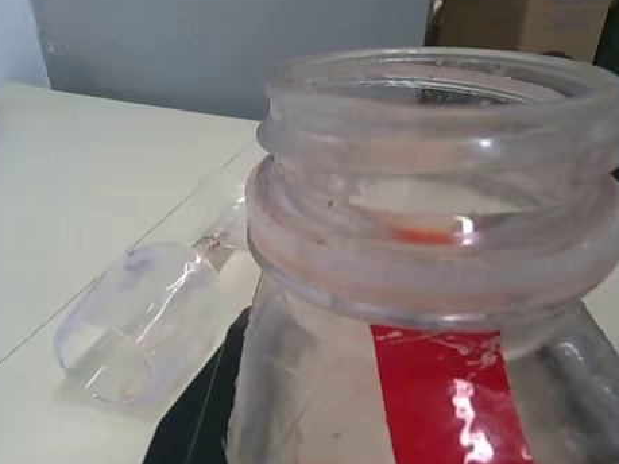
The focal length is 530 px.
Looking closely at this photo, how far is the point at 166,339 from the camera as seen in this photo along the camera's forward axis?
1.036 ft

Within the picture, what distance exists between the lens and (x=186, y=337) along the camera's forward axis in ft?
1.054

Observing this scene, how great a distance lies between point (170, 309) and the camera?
0.322m

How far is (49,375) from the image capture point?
12.00 inches

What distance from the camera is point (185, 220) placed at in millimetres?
460

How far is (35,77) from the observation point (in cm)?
85.0

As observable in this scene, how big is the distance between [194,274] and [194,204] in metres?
0.156

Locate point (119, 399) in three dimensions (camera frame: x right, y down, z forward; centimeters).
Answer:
(-10.2, 9.0, 28.8)

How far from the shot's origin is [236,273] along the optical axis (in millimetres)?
387

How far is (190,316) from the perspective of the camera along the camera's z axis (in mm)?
334

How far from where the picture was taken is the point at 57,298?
0.366 metres

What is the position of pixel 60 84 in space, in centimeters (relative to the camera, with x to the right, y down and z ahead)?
(-39.0, -23.1, 87.4)

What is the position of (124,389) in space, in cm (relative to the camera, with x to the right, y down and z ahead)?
(-10.1, 8.6, 29.4)

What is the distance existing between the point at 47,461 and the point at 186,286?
122 millimetres

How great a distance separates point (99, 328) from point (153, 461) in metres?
0.260
